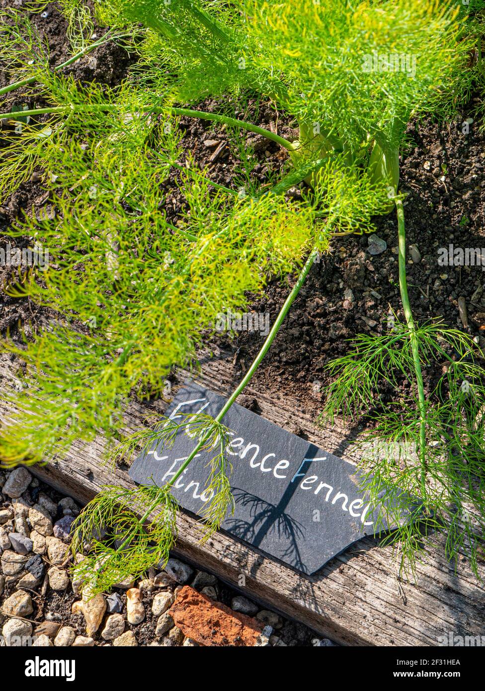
Any idea how wide the black slate tag is? Answer in centimetres.
Roughly 9.9cm.
How wide must the gripper open to fit around the green fennel frond at column 122, row 535? Answer in centimetres.
Approximately 8.0cm.
Checking: how far is the thick green stem at column 412, row 338 from my camera right now? Answer in centimetres.
It's about 59.2cm away.
